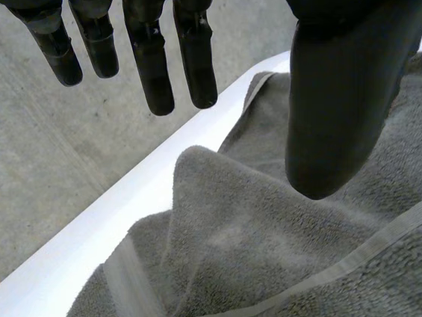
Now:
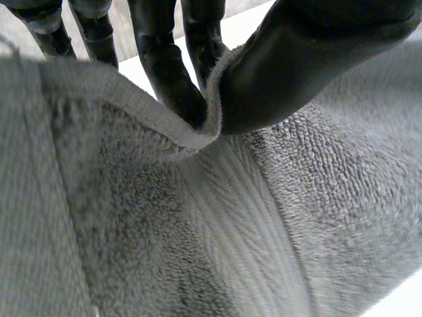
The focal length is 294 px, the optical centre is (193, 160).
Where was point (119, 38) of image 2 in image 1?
[87, 178]
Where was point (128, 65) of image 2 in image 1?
[102, 202]
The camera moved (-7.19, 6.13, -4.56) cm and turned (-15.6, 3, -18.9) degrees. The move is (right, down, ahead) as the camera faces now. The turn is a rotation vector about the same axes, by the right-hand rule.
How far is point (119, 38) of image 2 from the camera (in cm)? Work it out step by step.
Same point in image 1: (87, 178)
Lens distortion: small
Corrected for the turn = (87, 178) rotated by (15.6, -3, 18.9) degrees = (79, 57)
Shift in x = 79 − 119 = -40 px
Pixels from centre = 79 − 193 = -114 px
Depth = (focal length × move right − pixels from centre × move ahead) / shift = (294 × (-7.19) − (-114) × (-4.56)) / (-40) = (-2113.86 − 519.84) / (-40) = -2633.7 / (-40) = 65.8 cm
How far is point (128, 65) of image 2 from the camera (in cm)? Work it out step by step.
Same point in image 1: (102, 202)
Lens distortion: small
Corrected for the turn = (102, 202) rotated by (15.6, -3, 18.9) degrees = (88, 87)
Shift in x = 88 − 128 = -40 px
Pixels from centre = 88 − 193 = -105 px
Depth = (focal length × move right − pixels from centre × move ahead) / shift = (294 × (-7.19) − (-105) × (-4.56)) / (-40) = (-2113.86 − 478.8) / (-40) = -2592.66 / (-40) = 64.8 cm
